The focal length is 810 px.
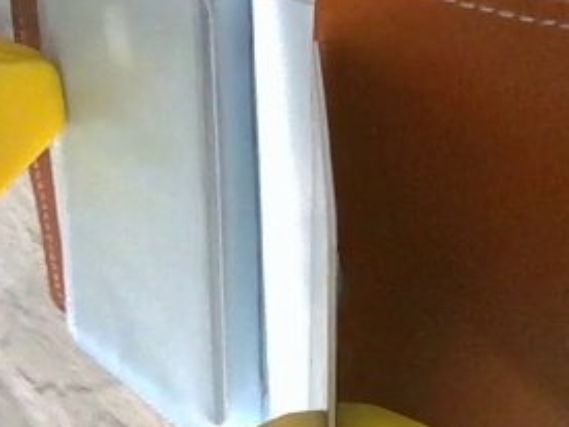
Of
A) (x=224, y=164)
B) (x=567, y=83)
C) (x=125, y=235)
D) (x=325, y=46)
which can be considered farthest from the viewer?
(x=125, y=235)

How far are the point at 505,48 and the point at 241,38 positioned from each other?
5.0cm

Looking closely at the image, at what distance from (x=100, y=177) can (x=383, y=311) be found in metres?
0.07

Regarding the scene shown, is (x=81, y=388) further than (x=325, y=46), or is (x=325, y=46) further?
(x=81, y=388)

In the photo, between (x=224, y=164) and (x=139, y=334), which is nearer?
(x=224, y=164)

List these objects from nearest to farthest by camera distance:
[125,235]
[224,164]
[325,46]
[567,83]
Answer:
1. [567,83]
2. [325,46]
3. [224,164]
4. [125,235]

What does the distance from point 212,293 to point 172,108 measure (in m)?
0.03

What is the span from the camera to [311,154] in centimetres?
13.0

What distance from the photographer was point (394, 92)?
4.38 inches

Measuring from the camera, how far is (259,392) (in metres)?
0.16

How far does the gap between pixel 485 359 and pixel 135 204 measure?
76 mm

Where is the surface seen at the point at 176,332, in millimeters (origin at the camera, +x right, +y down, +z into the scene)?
(-21, 23, 160)

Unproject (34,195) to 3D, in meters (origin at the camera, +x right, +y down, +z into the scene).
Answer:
(-0.062, -0.005, 0.204)

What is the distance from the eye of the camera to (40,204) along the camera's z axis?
0.668ft

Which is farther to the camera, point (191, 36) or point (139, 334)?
point (139, 334)

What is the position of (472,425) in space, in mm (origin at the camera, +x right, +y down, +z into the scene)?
(27, 31, 119)

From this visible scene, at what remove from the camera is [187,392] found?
0.533 ft

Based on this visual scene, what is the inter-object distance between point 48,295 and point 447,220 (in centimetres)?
15.7

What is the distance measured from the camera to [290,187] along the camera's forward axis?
136mm

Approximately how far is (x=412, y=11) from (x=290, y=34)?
0.088 feet

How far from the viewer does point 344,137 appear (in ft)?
0.40

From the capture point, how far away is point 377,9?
0.359ft

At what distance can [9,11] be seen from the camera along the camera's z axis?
202 mm
